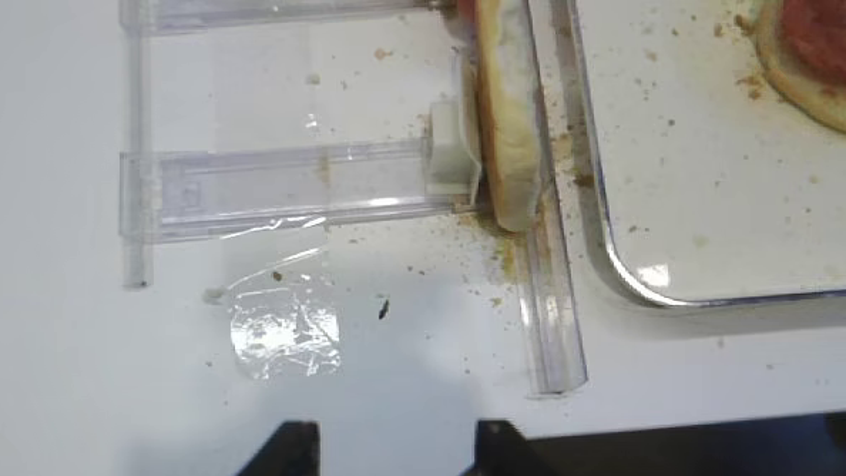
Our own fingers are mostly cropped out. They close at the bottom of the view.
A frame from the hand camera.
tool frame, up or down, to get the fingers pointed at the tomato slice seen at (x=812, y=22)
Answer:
Move up.
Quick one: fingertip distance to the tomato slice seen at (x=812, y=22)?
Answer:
0.282 meters from the fingertips.
